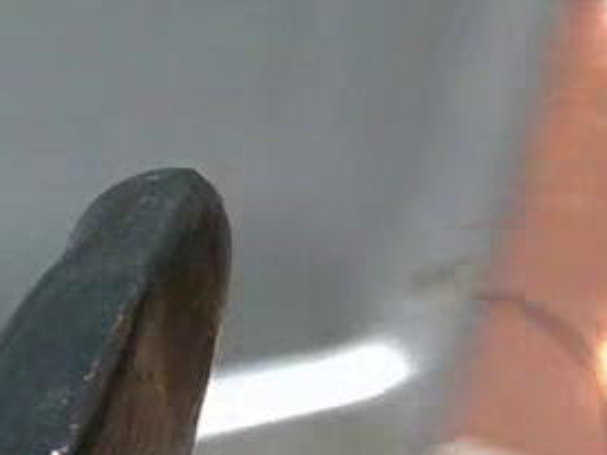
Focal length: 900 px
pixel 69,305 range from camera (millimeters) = 73
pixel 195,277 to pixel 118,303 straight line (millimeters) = 17
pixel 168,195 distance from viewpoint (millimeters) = 91
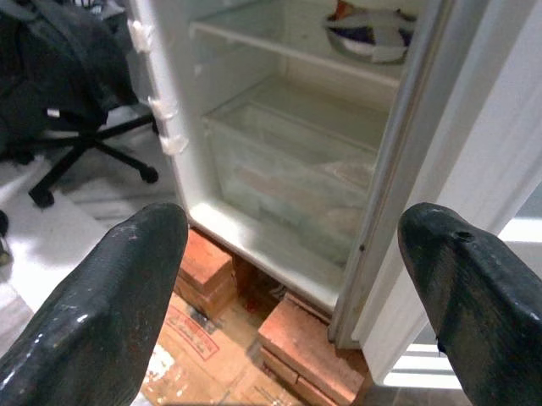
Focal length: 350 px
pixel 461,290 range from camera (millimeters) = 70
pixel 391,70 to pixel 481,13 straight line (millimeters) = 221
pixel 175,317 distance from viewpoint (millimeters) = 885
